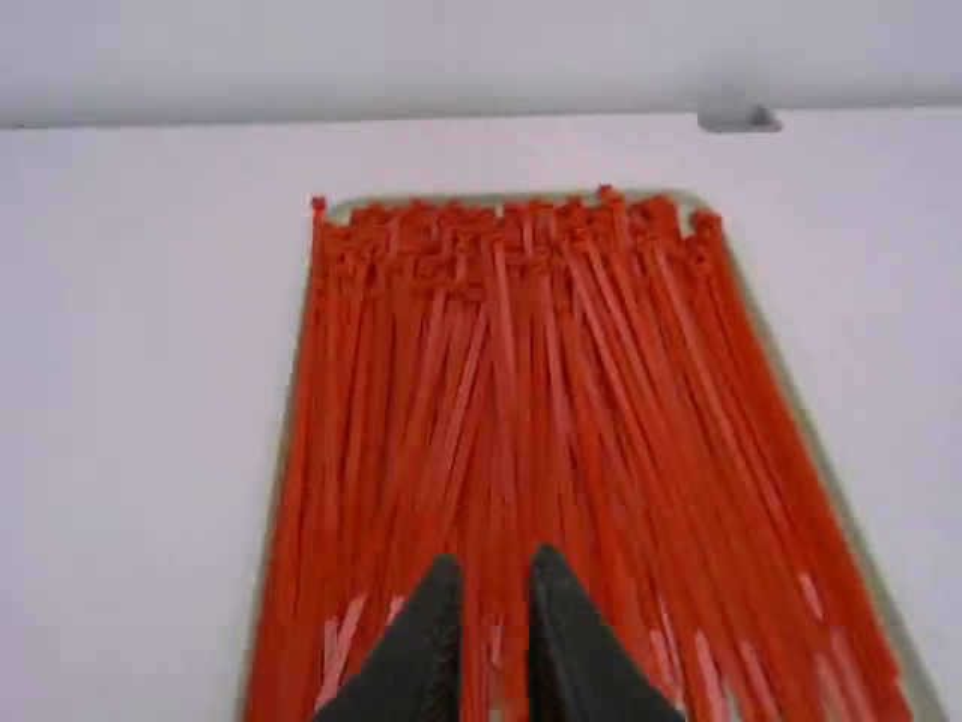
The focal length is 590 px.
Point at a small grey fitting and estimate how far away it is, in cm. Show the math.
Pixel: (740, 119)
Edge pixels: (698, 118), (777, 118)
Apparent size = 777 − 698 = 79 px
Actual size ≈ 6.7 cm
Distance from the camera = focal length × actual size ÷ apparent size = 590 × 6.7 ÷ 79 = 50.0 cm
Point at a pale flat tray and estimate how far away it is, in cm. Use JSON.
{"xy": [866, 522], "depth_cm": 27.2}
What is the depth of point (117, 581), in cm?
24.5
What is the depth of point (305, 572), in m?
0.243
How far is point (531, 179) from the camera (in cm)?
42.7
